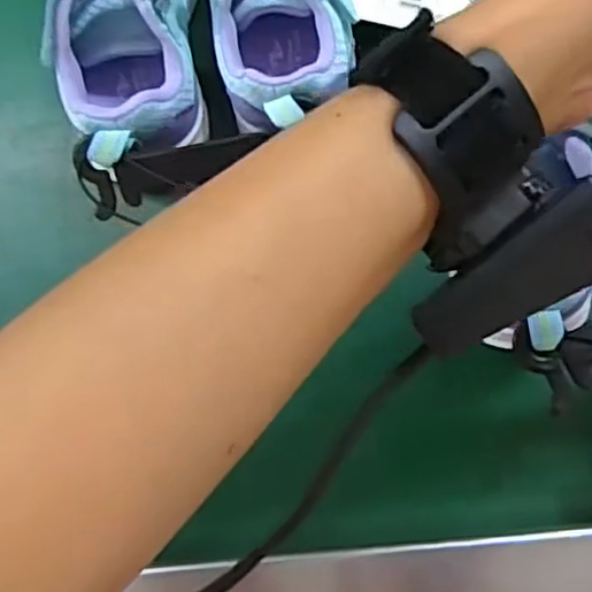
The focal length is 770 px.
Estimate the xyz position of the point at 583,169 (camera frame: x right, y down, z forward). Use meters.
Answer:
(0.110, -0.048, 0.284)

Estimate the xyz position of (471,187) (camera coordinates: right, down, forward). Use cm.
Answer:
(4.7, -2.9, 20.2)

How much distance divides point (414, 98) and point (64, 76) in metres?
0.194

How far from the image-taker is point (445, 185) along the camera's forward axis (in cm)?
19.8

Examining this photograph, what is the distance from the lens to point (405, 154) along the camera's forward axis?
0.634ft

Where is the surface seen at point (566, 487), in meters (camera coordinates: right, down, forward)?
(0.114, 0.081, 0.321)

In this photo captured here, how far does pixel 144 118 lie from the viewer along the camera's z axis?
31.9 cm

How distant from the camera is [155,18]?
12.71 inches

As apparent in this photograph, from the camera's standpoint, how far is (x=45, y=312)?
184 mm

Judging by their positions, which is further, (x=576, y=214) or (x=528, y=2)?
(x=576, y=214)

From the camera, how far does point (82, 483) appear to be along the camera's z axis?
0.168m

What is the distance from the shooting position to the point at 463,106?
0.632 feet

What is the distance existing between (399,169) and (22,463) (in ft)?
0.360

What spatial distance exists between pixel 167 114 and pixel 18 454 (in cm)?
19.2

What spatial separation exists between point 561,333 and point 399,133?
0.401ft

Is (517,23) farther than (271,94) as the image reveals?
No

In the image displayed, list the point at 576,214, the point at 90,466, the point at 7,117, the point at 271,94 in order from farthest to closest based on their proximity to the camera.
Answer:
the point at 7,117, the point at 271,94, the point at 576,214, the point at 90,466

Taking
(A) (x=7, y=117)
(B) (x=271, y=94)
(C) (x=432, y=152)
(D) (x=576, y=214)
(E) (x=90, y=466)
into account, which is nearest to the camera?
(E) (x=90, y=466)

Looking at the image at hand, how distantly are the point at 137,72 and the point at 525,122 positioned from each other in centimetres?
22.3

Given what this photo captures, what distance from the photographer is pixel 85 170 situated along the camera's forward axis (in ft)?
1.054

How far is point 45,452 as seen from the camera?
0.168 metres

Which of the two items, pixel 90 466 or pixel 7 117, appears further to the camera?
pixel 7 117
